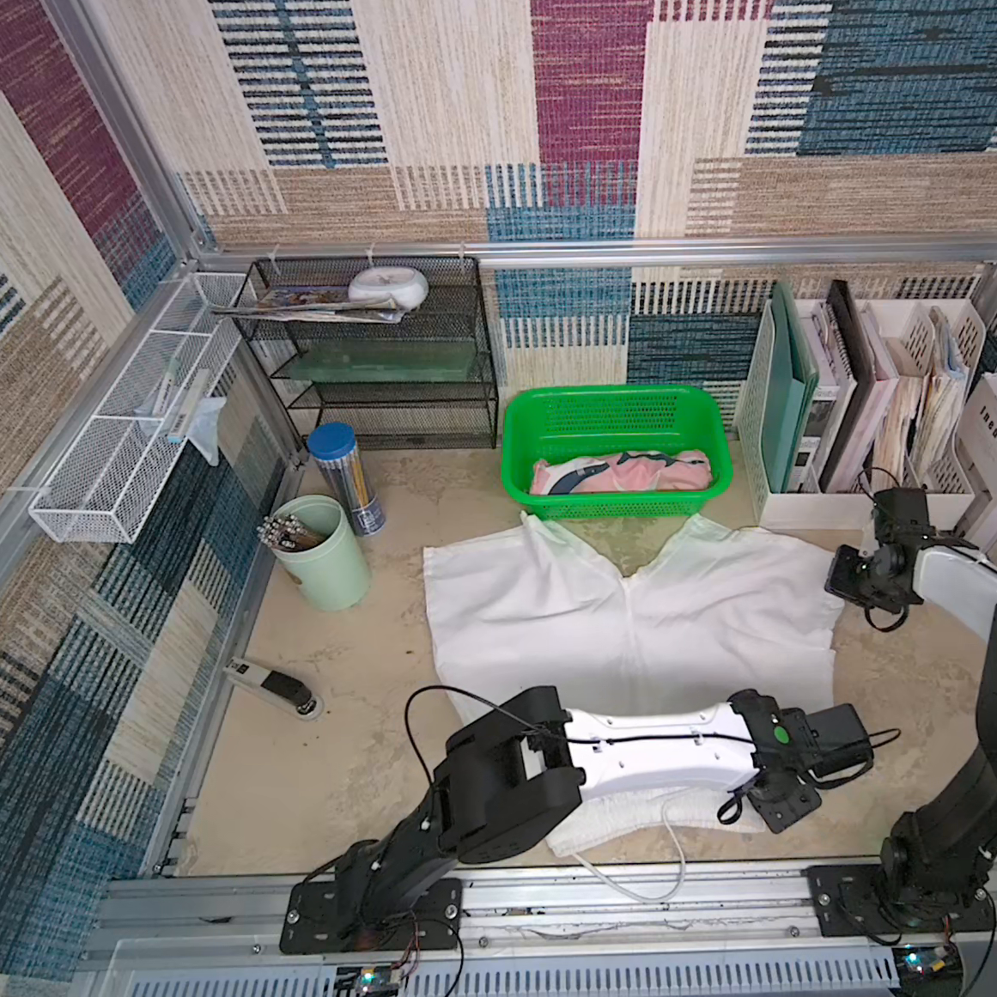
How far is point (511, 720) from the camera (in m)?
0.460
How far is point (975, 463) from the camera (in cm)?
103.4
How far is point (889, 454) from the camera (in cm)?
101.8
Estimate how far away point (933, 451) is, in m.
1.059
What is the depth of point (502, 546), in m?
1.074
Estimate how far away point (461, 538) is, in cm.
109.6
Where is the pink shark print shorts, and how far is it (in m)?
(635, 470), 1.068 m
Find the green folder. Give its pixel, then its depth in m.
(789, 395), 0.884 m
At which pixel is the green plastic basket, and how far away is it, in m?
(630, 450), 1.101 m
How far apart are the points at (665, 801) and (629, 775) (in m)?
0.355
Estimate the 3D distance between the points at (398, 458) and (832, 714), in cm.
86.8
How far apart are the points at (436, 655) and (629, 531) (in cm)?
37.4
